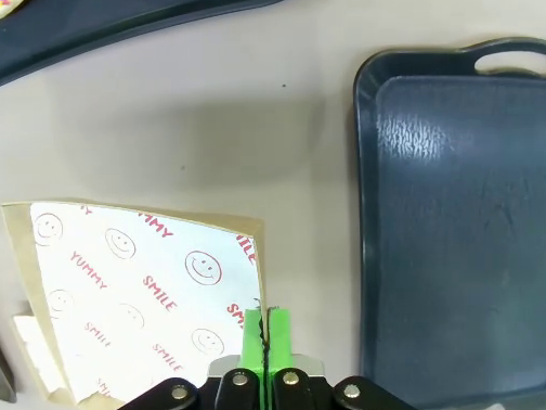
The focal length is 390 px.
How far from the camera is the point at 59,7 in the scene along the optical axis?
29.6cm

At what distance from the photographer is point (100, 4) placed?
11.57 inches

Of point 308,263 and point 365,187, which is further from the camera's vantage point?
point 308,263

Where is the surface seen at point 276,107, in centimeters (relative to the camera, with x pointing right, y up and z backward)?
(0.3, 7.8, -31.0)

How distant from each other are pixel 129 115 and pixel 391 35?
230 millimetres

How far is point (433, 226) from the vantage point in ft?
1.045

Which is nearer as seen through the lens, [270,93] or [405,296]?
[270,93]

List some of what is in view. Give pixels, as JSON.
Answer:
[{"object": "empty box", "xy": [133, 289]}]

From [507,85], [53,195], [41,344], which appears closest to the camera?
[507,85]

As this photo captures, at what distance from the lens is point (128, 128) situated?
1.073ft

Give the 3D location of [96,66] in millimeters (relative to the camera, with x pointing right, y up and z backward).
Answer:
(-156, 126, -312)

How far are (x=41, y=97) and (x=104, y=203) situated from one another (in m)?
0.125

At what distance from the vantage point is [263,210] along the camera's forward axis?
33.7cm

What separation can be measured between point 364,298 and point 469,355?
0.485 ft

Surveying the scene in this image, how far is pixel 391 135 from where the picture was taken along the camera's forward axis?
301 mm

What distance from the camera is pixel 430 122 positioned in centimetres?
29.4

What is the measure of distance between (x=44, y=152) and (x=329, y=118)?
0.274 meters

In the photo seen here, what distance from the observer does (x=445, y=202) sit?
311 millimetres
